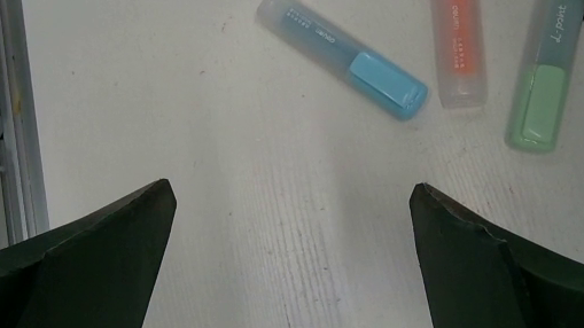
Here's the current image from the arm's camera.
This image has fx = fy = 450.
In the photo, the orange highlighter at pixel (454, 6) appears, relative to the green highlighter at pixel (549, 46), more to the left.
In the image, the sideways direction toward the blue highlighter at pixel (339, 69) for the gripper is right.
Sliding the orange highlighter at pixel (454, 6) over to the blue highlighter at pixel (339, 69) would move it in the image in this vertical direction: down.
